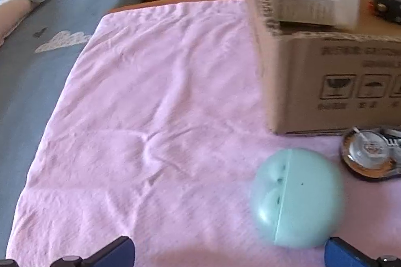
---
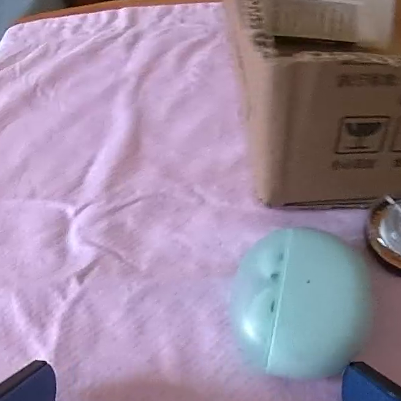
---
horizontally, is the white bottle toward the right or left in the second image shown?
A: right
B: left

A

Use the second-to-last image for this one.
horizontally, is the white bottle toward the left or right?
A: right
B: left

A

